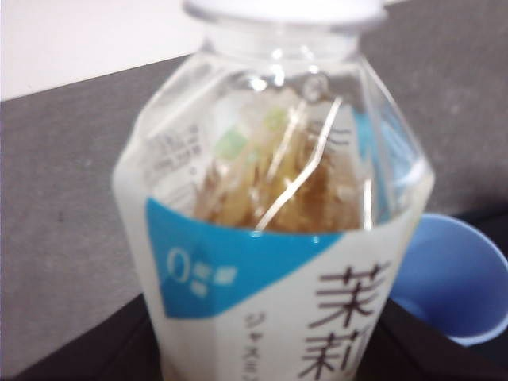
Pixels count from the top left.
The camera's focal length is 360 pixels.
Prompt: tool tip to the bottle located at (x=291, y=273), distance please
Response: 6.8 cm.

